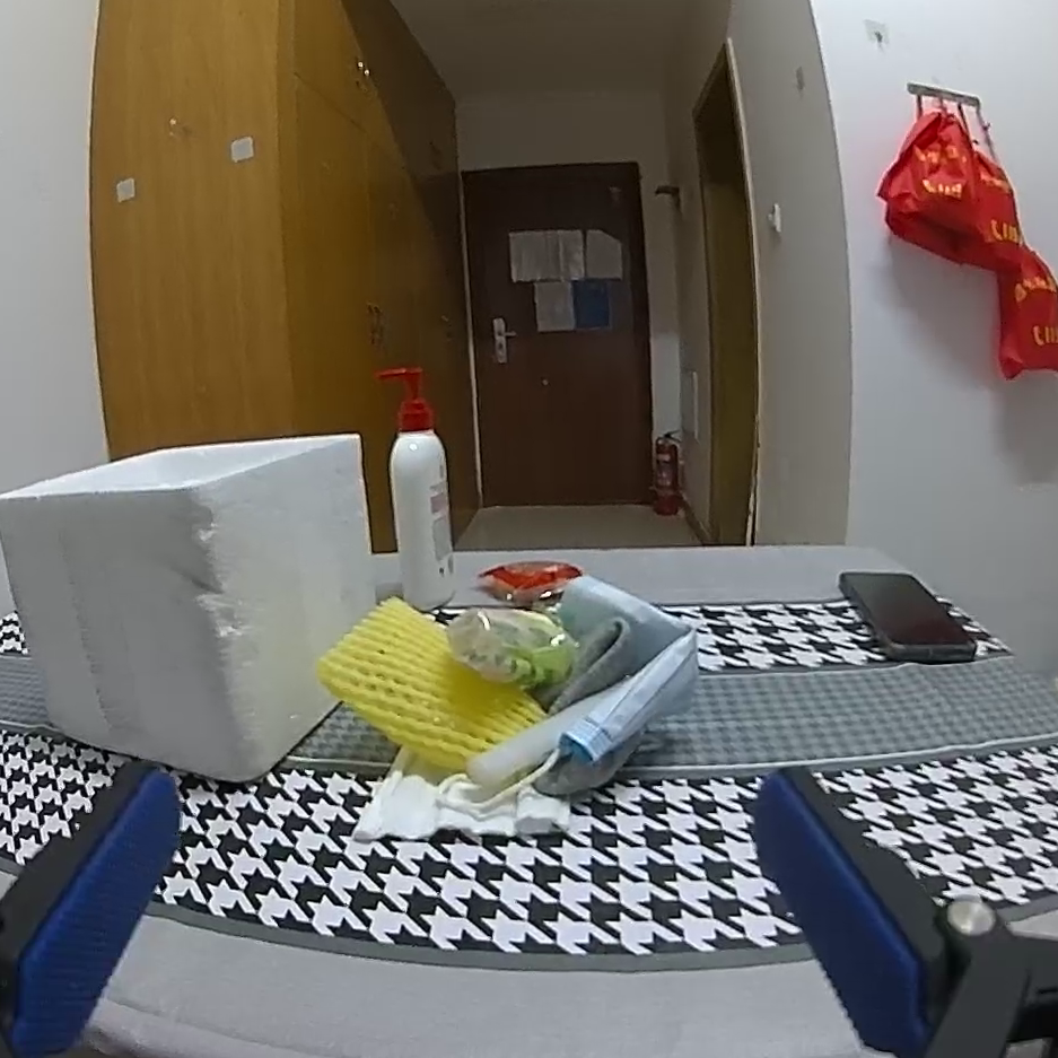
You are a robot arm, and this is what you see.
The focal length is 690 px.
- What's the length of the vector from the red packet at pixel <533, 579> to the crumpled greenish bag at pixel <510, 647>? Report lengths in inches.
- 9.5 inches
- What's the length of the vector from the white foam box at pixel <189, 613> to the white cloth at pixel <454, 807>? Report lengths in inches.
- 6.2 inches
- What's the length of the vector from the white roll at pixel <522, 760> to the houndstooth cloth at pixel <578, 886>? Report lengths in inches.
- 2.8 inches
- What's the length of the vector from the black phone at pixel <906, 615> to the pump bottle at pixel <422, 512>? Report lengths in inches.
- 15.5 inches
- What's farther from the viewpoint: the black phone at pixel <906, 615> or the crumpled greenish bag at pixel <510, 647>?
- That's the black phone.
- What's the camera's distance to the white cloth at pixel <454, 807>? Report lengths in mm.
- Close to 309 millimeters.
